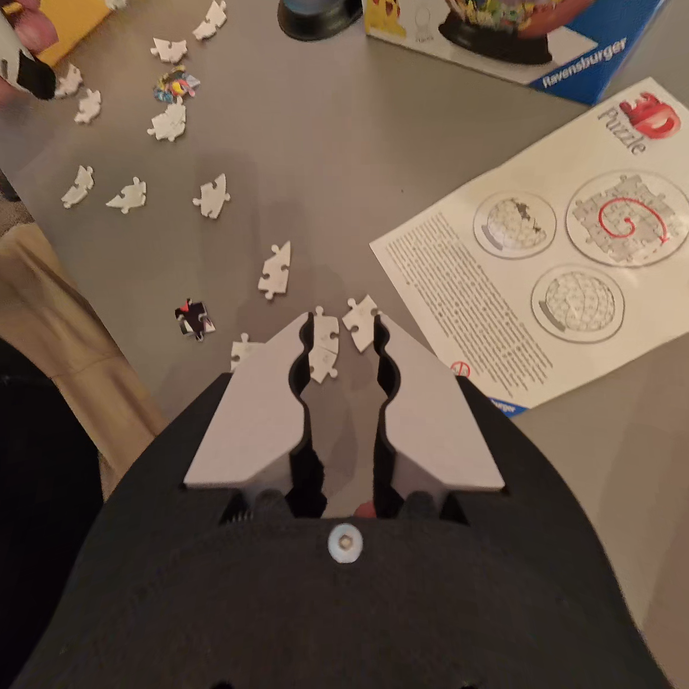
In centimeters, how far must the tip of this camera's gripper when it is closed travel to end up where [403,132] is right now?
17.3

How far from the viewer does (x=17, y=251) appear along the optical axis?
1.056 ft

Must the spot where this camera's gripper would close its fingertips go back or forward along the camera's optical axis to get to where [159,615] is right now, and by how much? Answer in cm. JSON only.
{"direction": "back", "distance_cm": 11.1}

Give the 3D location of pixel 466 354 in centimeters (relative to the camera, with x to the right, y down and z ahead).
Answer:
(7.9, 0.6, 18.7)

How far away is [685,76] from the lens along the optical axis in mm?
185

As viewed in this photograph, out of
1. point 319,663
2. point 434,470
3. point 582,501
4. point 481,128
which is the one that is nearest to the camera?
point 319,663

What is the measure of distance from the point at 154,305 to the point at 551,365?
0.991 ft

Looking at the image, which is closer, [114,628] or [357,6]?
[114,628]

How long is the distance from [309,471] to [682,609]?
0.203 meters

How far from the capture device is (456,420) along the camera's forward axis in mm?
78

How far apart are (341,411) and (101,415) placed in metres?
0.207

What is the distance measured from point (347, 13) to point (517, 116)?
7.01 inches

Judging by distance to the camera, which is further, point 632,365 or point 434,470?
point 632,365

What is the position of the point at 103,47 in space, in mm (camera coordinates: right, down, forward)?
(-274, -337, 329)

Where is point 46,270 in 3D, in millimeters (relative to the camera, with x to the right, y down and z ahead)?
(-312, -77, 302)

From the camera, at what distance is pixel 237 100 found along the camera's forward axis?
0.885 ft

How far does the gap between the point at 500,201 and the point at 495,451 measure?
7.55 inches

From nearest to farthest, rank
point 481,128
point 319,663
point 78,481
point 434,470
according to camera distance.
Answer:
point 319,663 → point 434,470 → point 481,128 → point 78,481

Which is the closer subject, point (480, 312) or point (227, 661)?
point (227, 661)

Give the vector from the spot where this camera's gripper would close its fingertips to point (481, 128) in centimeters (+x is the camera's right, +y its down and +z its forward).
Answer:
(10.0, -14.3, 5.9)

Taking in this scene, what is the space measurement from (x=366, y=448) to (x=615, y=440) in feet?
0.462

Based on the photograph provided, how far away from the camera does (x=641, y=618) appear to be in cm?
14.6

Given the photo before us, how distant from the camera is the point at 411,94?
0.753 ft

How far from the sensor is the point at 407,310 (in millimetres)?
201

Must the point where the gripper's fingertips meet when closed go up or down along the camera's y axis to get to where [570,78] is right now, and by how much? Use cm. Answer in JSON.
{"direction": "up", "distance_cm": 15.9}

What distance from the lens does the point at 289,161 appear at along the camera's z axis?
0.803 feet

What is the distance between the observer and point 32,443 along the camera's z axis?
22.2 centimetres
